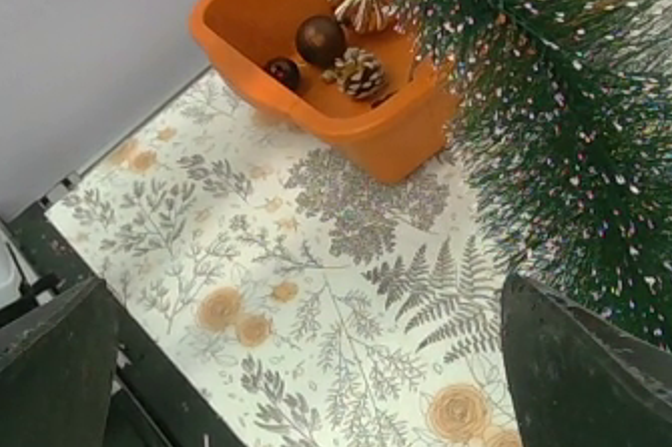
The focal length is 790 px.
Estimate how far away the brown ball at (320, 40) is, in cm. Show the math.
Physical size: about 4.5 cm
Edges: (303, 23), (337, 57)
Size in the image = sqrt((337 - 303)^2 + (57 - 23)^2) = 48 px
Distance from the camera = focal length * physical size / size in the image = 790 * 4.5 / 48 = 74.1 cm
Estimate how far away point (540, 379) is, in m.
0.123
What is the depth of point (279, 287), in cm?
62.4
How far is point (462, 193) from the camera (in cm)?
61.7
